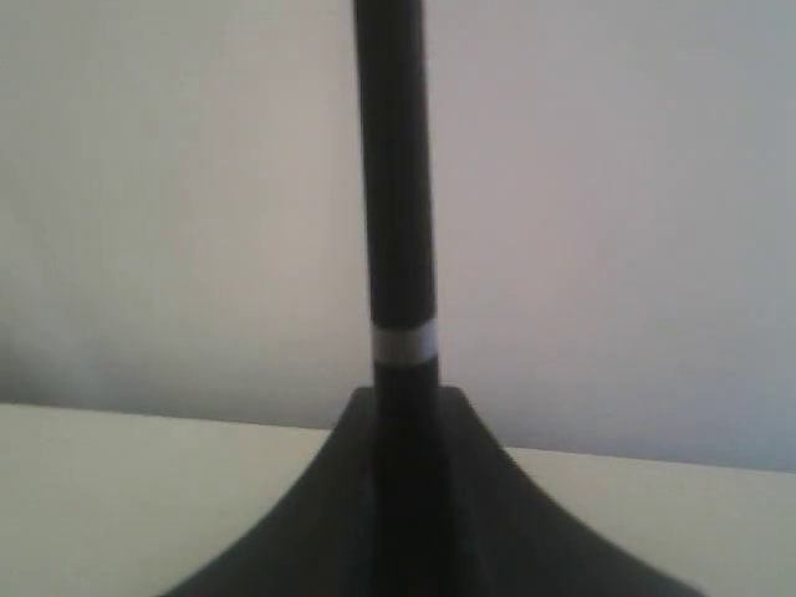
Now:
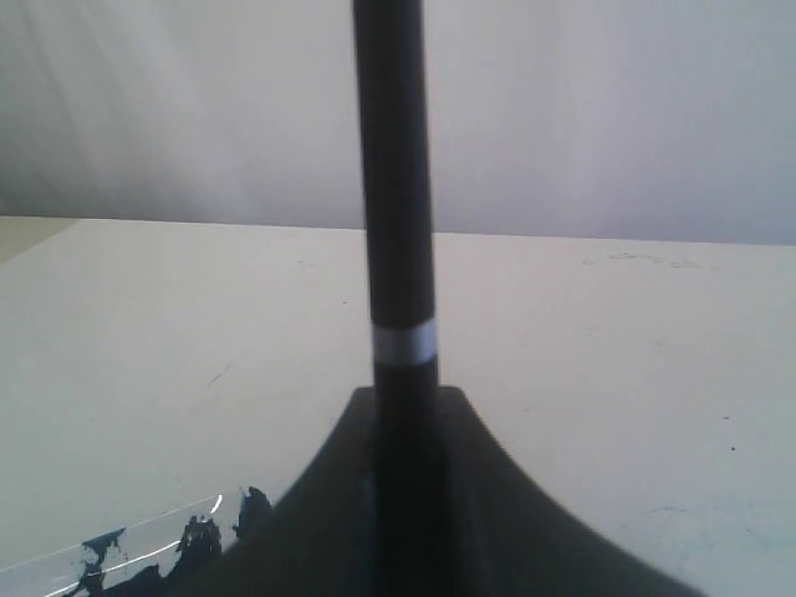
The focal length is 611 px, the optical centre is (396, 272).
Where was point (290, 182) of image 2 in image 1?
[153, 369]
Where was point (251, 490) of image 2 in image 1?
out of view
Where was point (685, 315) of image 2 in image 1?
hidden
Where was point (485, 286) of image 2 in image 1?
hidden
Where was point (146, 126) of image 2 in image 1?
out of view
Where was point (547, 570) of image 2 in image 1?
on the gripper
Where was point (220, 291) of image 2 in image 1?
[77, 505]
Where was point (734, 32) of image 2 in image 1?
[544, 282]
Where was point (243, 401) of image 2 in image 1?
out of view
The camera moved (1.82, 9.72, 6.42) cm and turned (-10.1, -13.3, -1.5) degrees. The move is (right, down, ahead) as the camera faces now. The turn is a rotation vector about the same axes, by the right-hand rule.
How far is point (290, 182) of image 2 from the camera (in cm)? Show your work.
Match in image 1: (153, 369)
Lens distortion: small
With the camera's turn undone = (153, 369) rotated by (10.1, 13.3, 1.5) degrees = (307, 253)
Parallax in y = 253 − 182 = 71 px
Pixels from centre = 253 − 272 = -19 px
Depth = (focal length × move down − pixels from centre × move ahead) / parallax = (611 × 9.72 − (-19) × 6.42) / 71 = (5938.92 − (-121.98)) / 71 = 6060.9 / 71 = 85.4 cm
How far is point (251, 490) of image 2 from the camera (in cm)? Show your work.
Match in image 1: out of view, so can't triangulate
Depth by eye ≈ 37.1 cm
